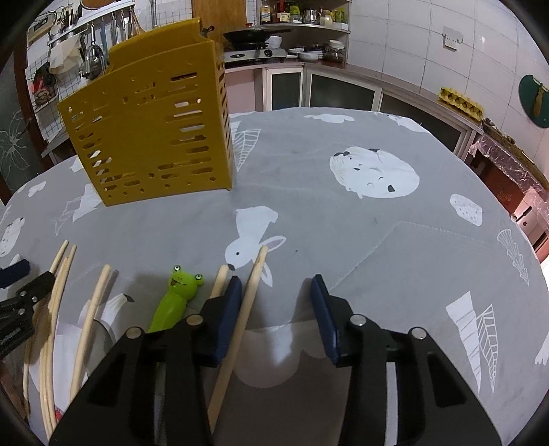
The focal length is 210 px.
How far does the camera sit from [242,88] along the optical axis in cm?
100.9

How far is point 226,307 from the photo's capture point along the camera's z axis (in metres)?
0.086

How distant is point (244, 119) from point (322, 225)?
0.706ft

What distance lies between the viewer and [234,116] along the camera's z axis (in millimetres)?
289

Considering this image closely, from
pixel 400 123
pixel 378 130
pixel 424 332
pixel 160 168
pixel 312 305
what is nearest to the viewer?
pixel 424 332

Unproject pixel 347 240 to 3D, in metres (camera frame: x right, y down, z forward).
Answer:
(0.052, 0.011, 0.147)

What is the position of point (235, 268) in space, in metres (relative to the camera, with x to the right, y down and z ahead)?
(-0.026, 0.028, 0.134)

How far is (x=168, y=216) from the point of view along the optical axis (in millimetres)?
165

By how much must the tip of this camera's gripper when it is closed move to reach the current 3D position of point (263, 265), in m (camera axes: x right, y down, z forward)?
(-0.009, -0.010, 0.006)

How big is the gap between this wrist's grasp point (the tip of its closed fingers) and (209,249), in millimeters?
53

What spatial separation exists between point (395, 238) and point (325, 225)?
5.8cm

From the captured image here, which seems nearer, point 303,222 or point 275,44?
point 303,222

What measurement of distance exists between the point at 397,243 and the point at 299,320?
97 mm

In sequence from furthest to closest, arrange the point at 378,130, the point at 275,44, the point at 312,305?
1. the point at 275,44
2. the point at 378,130
3. the point at 312,305

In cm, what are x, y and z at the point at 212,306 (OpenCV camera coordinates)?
(-2.8, 3.6, 8.7)

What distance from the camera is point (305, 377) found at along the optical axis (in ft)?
0.293

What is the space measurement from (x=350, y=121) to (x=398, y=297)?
0.891ft

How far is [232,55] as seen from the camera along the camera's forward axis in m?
0.834

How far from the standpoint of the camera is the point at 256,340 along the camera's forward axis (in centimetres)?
10.4

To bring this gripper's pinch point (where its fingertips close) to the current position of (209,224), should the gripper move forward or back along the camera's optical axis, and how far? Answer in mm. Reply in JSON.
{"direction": "forward", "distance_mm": 29}

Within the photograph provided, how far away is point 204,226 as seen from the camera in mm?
157

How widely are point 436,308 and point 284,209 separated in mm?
141

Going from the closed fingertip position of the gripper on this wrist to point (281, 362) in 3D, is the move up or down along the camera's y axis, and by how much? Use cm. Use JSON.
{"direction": "down", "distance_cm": 3.6}

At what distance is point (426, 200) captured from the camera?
0.179 metres

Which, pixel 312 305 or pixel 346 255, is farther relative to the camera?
pixel 346 255

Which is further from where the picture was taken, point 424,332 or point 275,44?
point 275,44

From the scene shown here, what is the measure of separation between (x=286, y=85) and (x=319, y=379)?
1.399m
